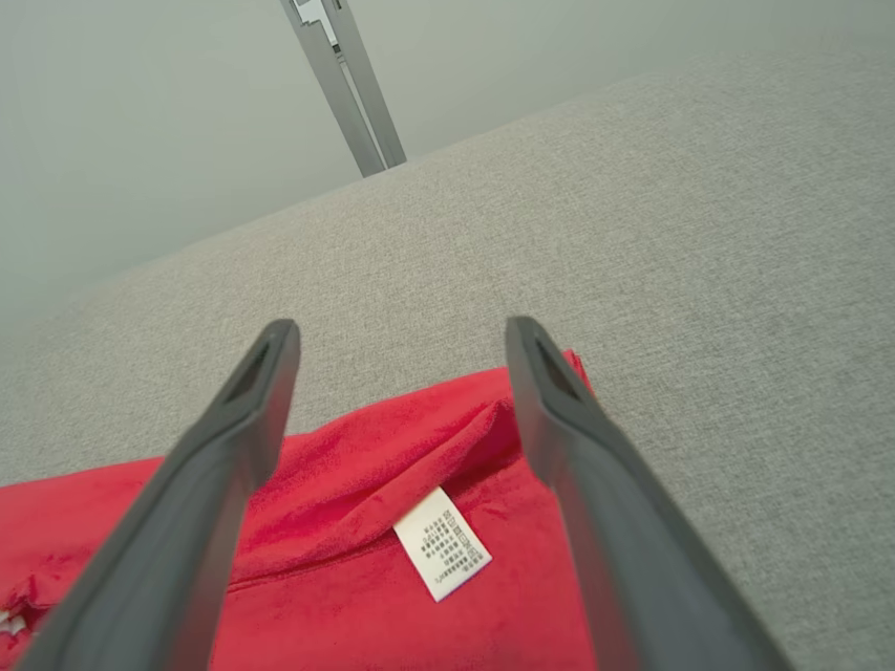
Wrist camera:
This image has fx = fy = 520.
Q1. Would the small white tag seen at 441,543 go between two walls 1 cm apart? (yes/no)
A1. No.

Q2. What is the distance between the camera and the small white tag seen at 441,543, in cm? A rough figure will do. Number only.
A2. 19

